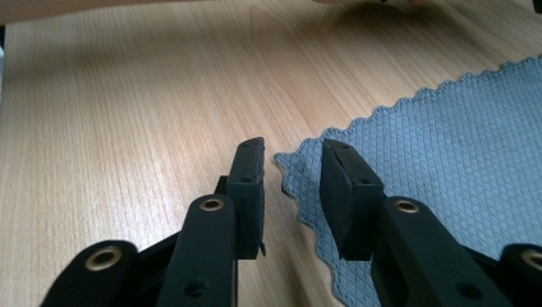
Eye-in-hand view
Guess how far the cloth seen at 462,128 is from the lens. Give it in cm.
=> about 13.0 centimeters
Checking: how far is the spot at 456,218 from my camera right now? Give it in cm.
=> about 10.8 centimeters
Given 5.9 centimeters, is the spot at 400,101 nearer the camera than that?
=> no
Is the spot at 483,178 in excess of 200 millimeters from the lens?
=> no
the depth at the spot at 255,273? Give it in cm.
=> about 9.7 centimeters
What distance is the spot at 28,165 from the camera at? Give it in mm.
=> about 115 millimeters
